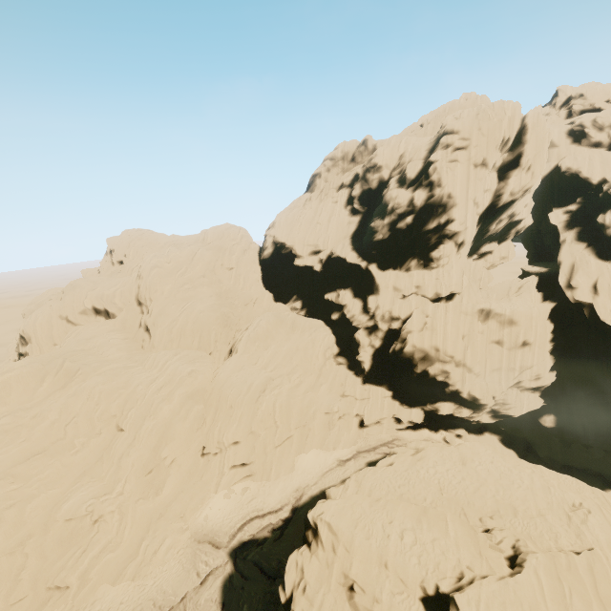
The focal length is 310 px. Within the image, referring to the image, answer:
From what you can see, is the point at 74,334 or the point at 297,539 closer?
the point at 297,539

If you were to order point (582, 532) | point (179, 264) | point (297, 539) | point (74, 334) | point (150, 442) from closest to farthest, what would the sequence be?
point (582, 532)
point (297, 539)
point (150, 442)
point (74, 334)
point (179, 264)

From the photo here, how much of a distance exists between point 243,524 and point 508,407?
3268 cm

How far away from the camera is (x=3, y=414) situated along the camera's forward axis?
27953mm

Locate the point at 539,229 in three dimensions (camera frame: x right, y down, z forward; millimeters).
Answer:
(37856, -12259, 49344)

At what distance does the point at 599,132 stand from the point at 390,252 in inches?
1474

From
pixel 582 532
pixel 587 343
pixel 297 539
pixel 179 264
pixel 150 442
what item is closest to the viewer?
pixel 582 532

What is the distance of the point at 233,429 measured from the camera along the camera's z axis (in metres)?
32.8

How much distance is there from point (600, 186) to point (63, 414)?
230 ft

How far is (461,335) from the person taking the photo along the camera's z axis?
35.6 metres

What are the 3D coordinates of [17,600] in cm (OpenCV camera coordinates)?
(-2163, 2213, 2295)

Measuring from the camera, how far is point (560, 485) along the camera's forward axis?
75.1 feet

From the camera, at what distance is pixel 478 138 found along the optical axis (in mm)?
33656

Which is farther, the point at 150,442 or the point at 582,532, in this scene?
the point at 150,442

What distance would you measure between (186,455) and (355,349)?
24.1 meters

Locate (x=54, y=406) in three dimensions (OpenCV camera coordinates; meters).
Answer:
(-24.31, 9.77, 29.64)

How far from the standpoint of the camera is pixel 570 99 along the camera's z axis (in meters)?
55.3

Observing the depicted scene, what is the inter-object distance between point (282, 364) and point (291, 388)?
3823mm

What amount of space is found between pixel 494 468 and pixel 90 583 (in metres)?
34.0

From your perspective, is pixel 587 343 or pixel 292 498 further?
pixel 587 343

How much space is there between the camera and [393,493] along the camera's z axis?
2362 centimetres

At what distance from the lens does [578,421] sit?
114 ft

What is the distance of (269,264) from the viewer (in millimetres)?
56219
